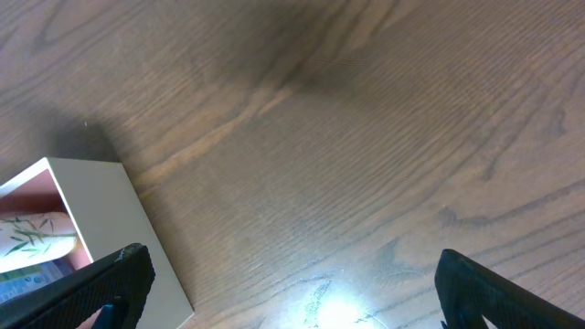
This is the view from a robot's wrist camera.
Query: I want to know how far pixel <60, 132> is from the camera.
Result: 359 millimetres
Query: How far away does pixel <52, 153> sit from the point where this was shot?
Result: 359 millimetres
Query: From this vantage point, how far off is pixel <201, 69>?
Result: 334 millimetres
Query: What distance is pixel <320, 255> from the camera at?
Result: 299 millimetres
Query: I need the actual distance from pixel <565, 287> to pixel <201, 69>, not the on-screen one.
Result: 413 millimetres
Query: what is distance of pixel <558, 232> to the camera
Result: 265 millimetres
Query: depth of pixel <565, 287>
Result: 262 millimetres
